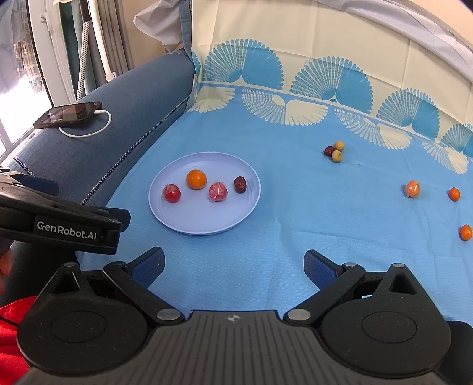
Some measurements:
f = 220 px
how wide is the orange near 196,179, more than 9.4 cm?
No
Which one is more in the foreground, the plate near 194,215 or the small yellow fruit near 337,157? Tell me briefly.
Pretty sure it's the plate.
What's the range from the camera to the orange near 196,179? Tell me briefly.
I'd estimate 40 cm.
